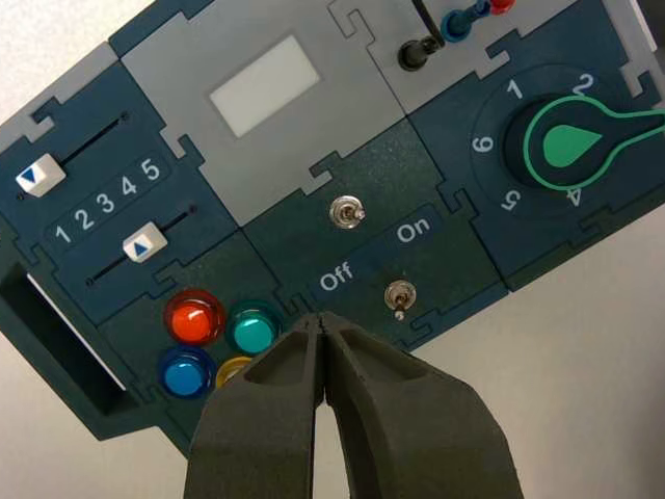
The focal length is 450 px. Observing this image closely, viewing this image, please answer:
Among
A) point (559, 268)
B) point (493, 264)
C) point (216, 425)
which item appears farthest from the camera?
point (559, 268)

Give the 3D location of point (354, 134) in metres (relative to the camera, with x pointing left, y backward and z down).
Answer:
(-0.010, -0.219, -0.055)

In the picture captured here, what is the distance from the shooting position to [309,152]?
0.220 m

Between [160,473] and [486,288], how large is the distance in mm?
299

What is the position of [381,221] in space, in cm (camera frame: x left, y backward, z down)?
(-2.4, -23.1, -1.4)

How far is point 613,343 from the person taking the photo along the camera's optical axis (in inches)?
13.90

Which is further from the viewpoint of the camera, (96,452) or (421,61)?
(96,452)

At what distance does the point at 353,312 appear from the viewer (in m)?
0.243

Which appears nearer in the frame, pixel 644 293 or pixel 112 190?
pixel 112 190

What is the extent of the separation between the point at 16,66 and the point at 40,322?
0.175 m

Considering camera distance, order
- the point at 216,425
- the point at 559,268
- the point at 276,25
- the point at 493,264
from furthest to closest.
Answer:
1. the point at 559,268
2. the point at 493,264
3. the point at 276,25
4. the point at 216,425

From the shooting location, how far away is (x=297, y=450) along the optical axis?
69 mm

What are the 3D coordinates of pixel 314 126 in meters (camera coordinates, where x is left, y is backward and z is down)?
(0.009, -0.217, -0.059)

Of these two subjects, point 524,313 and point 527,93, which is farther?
point 524,313

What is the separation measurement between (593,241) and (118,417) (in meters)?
0.271

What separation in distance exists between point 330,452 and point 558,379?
185 millimetres

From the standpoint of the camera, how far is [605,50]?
21.8cm

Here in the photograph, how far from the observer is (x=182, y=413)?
248 mm

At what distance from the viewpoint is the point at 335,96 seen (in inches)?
8.42

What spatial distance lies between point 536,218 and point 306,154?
120 mm

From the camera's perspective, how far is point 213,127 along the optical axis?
0.701 feet

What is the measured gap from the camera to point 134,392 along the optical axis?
24.2cm

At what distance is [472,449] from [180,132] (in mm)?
192
